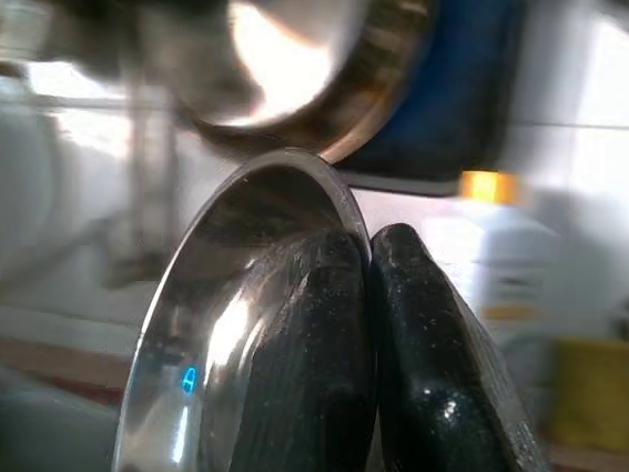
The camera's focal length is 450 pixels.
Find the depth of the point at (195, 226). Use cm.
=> 19 centimeters
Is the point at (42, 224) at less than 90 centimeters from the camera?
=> Yes
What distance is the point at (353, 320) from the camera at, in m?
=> 0.07 meters
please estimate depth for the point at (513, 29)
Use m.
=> 0.35 meters
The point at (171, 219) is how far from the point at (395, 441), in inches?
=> 17 inches
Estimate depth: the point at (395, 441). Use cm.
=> 6 centimeters
